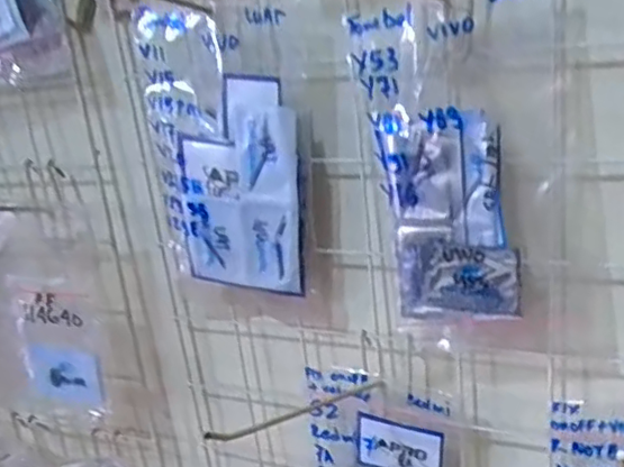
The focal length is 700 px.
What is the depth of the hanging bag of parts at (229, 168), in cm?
47.6
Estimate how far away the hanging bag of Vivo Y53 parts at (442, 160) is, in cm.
40.8
